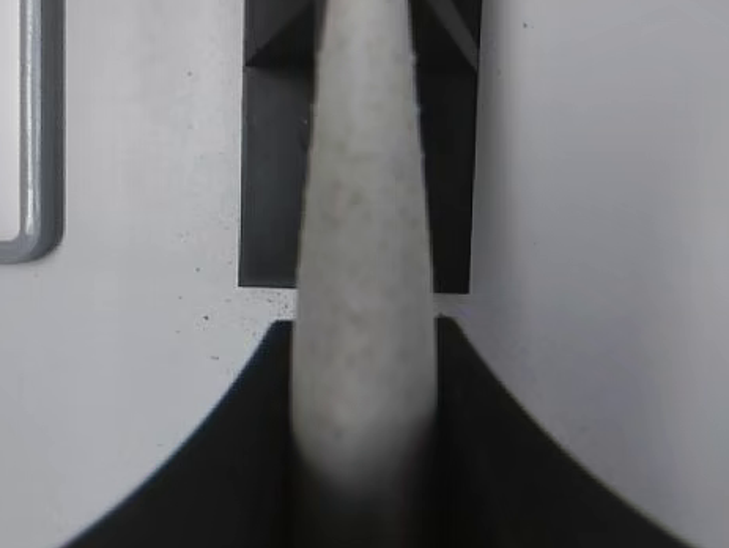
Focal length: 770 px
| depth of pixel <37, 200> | 25.8 cm |
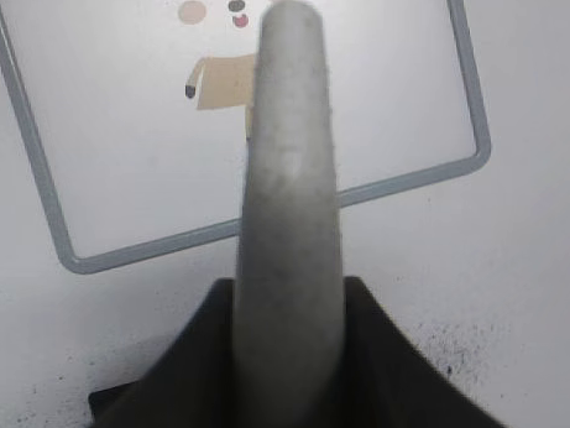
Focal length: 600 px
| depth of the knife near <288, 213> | 9.8 cm |
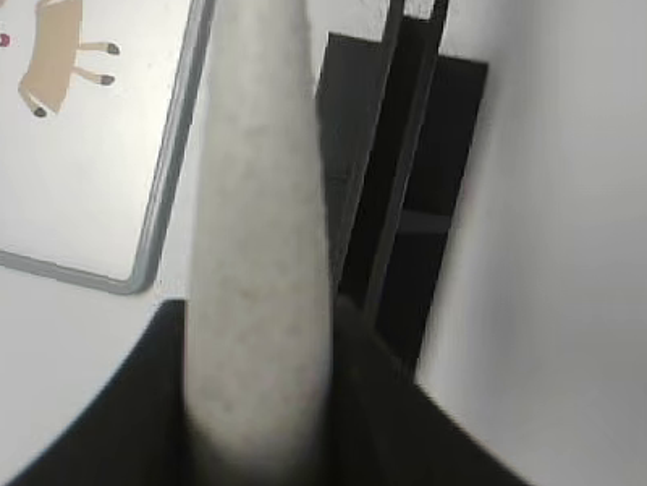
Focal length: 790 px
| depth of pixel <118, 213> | 40.0 cm |
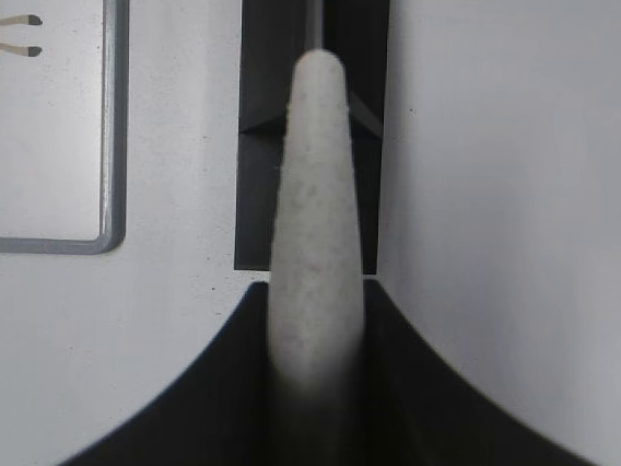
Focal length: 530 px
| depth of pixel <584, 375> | 31.3 cm |
